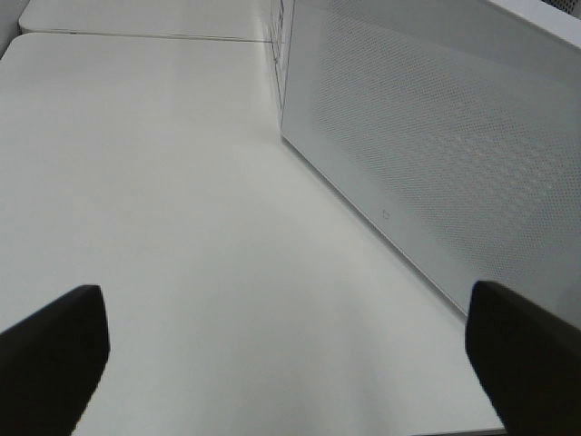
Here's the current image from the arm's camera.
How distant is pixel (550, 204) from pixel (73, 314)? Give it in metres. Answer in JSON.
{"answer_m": 0.263}
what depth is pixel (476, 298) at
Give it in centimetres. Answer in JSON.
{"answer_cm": 11.7}
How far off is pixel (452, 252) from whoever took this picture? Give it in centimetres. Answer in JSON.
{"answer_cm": 35.3}
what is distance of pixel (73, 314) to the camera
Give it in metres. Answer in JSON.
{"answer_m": 0.102}
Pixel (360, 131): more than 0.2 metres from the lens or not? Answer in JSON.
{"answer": true}
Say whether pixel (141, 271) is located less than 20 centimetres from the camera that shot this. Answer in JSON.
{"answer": false}
